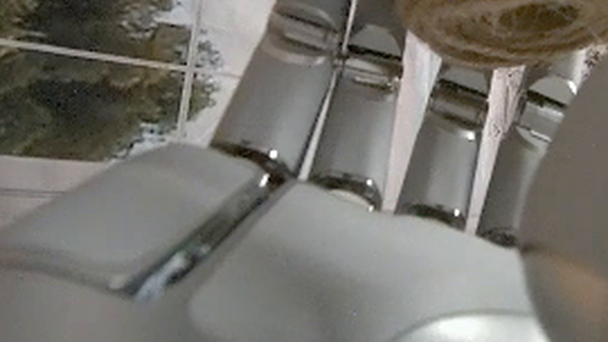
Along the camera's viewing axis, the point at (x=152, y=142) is 45.8 cm out.
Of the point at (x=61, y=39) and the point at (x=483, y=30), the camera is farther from the point at (x=61, y=39).
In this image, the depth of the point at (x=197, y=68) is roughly 45.8 cm.
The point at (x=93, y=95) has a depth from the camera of 45.1 cm.
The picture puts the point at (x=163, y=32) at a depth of 45.5 cm.
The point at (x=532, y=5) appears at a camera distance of 8.9 cm.
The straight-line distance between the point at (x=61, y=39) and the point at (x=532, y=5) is 42.3 cm.
